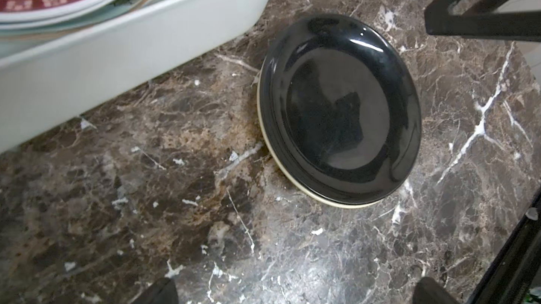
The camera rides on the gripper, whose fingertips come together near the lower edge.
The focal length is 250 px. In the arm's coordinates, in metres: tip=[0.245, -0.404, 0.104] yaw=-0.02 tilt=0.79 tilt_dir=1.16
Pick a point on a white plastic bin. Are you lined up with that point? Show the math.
White plastic bin: pixel (9, 88)
Going straight down, the gripper lands at: (244, 260)
Error right in the image ≈ -0.107 m
Error up in the image ≈ 0.072 m
Image right, in the arm's axes = (cos(yaw), sin(yaw)) = (cos(-0.02), sin(-0.02)) = (1.000, -0.020)
Image up, in the arm's axes = (-sin(yaw), cos(yaw)) = (0.020, 1.000)
Move = error right × image right + error up × image up = -0.107 × (1.000, -0.020) + 0.072 × (0.020, 1.000) = (-0.106, 0.074) m
New position = tip + move = (0.245, -0.404) + (-0.106, 0.074) = (0.139, -0.330) m
Distance to move = √((-0.106)² + 0.074²) = 0.129 m
Lined up (within 0.02 m)? 0.129 ≥ 0.02, so no
